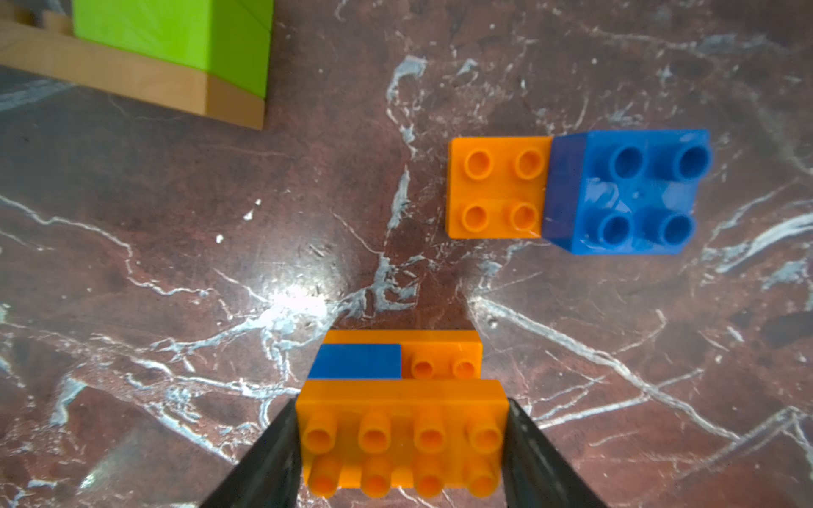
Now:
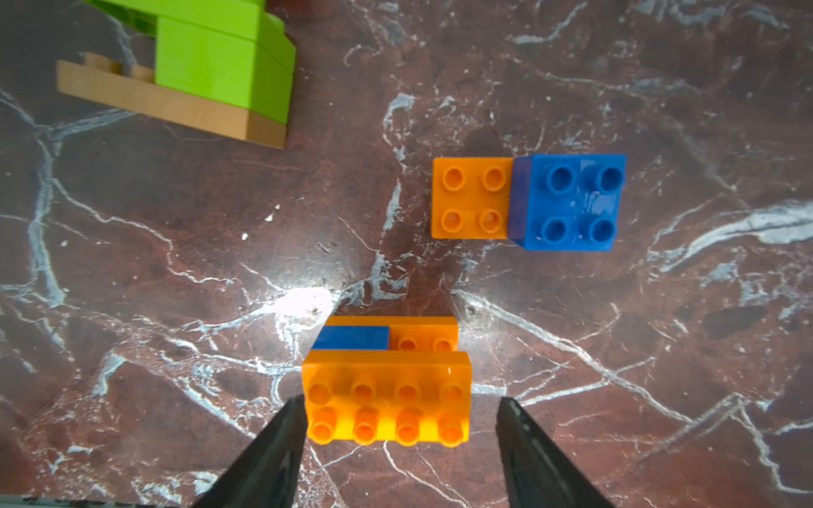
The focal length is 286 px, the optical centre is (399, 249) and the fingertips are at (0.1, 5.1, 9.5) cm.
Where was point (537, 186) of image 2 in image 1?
[593, 173]
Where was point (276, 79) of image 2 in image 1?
[247, 35]
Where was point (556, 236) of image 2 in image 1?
[615, 237]
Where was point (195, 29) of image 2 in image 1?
out of view
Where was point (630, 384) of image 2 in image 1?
[673, 399]
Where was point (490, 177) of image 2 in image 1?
[523, 161]
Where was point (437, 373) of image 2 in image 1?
[465, 410]
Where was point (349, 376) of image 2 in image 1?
[357, 413]
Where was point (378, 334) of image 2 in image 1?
[389, 357]
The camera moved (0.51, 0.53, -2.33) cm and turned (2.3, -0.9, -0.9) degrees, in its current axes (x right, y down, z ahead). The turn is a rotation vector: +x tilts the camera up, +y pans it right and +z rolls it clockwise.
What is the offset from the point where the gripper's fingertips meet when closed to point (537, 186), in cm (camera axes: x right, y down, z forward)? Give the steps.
Same point in image 1: (593, 173)
Lens distortion: small
Corrected for the turn = (593, 173) rotated by (-2.3, 0.9, 0.9) degrees = (599, 187)
Disparity in x = 599 - 537 = 62 px
Pixels from centre = 599 - 399 = 200 px
Depth = (focal length * move right - pixels from centre * move ahead) / disparity = (286 * 0.51 - 200 * (-2.33)) / 62 = (145.86 - (-466)) / 62 = 611.86 / 62 = 9.9 cm
Right of the camera: about 4.8 cm
Down from the camera: about -2.0 cm
Offset = (right, down, depth) - fingertips = (4.8, -2.0, 9.9) - (0.1, 5.1, 9.5) = (4.7, -7.1, 0.4) cm
Between the fingers? no
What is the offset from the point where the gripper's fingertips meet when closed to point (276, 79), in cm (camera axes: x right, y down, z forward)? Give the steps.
Same point in image 1: (247, 35)
Lens distortion: small
Corrected for the turn = (247, 35) rotated by (-2.3, 0.9, 0.9) degrees = (260, 52)
Disparity in y = 52 - 79 = -27 px
Pixels from centre = 52 - 249 = -197 px
Depth = (focal length * move down - pixels from centre * move ahead) / disparity = (286 * 0.53 - (-197) * (-2.33)) / (-27) = (151.58 - 459.01) / (-27) = -307.43 / (-27) = 11.4 cm
Right of the camera: about -4.9 cm
Down from the camera: about -6.3 cm
Offset = (right, down, depth) - fingertips = (-4.9, -6.3, 11.4) - (0.1, 5.1, 9.5) = (-5.0, -11.4, 1.9) cm
Between the fingers? no
